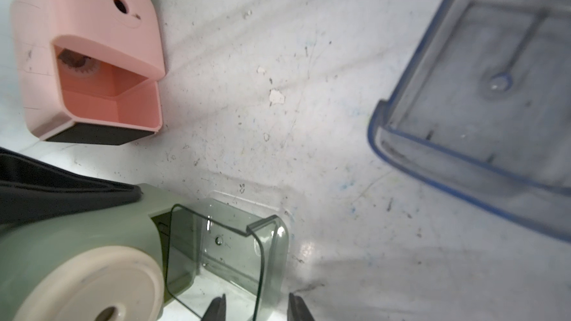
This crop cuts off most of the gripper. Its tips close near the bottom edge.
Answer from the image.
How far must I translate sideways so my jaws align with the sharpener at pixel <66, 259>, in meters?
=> left: 0.067 m
